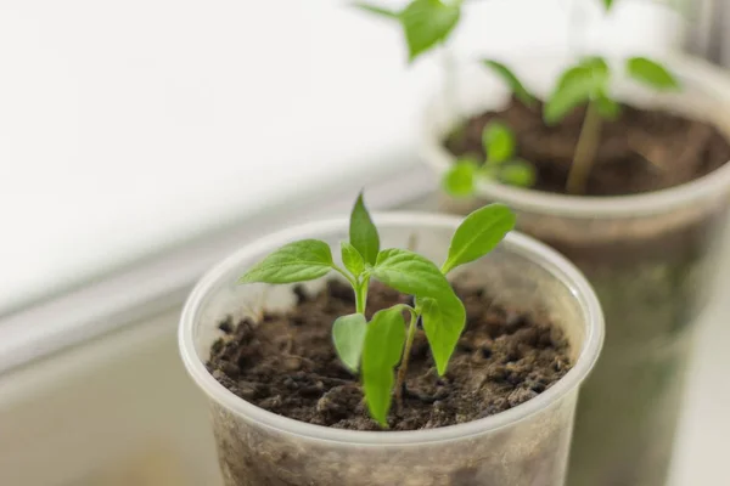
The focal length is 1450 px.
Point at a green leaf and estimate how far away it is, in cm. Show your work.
Position in the image: (382, 360)
Opposite edges: (375, 418), (388, 309)
Size in the image = sqrt((388 - 375)^2 + (418 - 309)^2) = 110 px
Actual size: about 2.2 cm
Depth = focal length * actual size / size in the image = 1450 * 2.2 / 110 = 29.0 cm
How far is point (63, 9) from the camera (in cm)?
39.3
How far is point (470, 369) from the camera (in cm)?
33.4
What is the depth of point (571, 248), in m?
0.400
